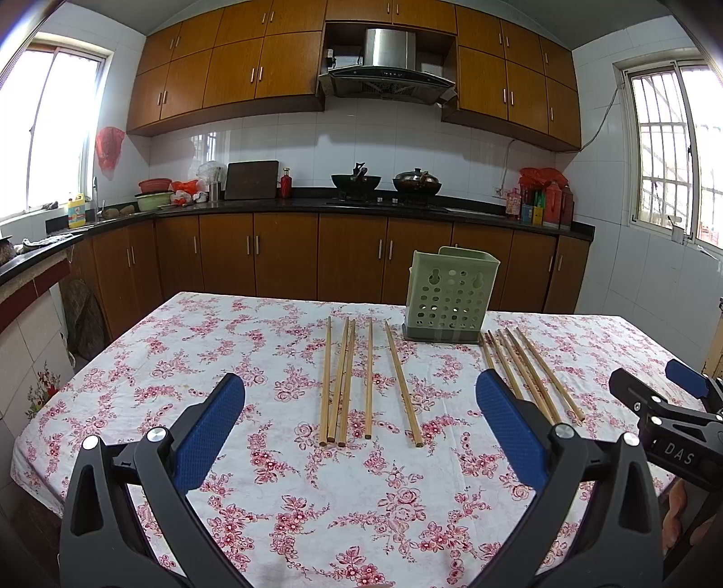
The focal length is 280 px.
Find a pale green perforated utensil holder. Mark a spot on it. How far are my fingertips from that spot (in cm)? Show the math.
Where the fingertips would meet: pixel (360, 366), depth ≈ 13.1 cm
Pale green perforated utensil holder: pixel (450, 282), depth ≈ 39.5 cm
Ahead = object depth − fingertip depth = 39.5 − 13.1 = 26.4 cm
Right of the fingertips ≈ 13.2 cm
Down from the fingertips ≈ -5.1 cm
Distance = √(ahead² + right² + down²) = √(26.4² + 13.2² + (-5.1)²) = 30.0 cm
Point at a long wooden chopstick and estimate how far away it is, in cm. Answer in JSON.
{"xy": [418, 438], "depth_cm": 24.4}
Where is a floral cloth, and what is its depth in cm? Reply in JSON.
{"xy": [380, 509], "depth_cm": 17.1}
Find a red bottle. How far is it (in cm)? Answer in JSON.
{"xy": [284, 178], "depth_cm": 183.8}
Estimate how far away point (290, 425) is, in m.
0.252
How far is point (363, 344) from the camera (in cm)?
41.3
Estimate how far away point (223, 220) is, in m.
1.449
